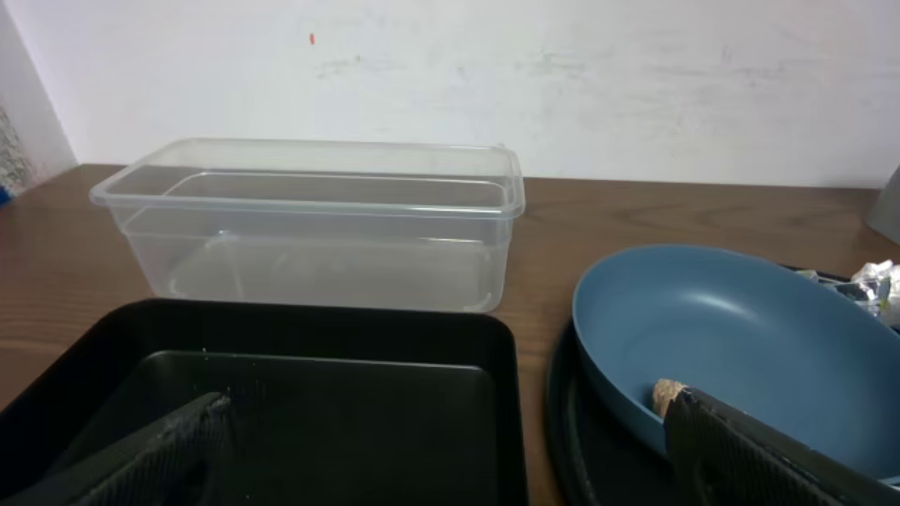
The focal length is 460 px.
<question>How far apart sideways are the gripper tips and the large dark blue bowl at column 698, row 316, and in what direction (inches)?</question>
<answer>right: 7.5</answer>
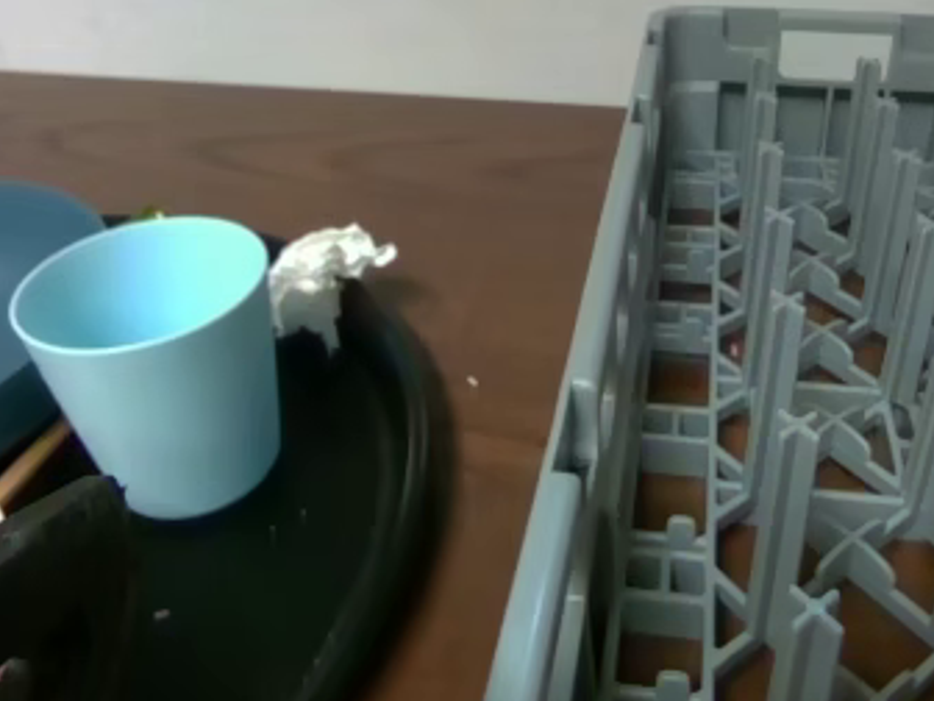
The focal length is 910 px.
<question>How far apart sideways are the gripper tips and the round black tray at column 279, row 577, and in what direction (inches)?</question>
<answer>left: 4.0</answer>
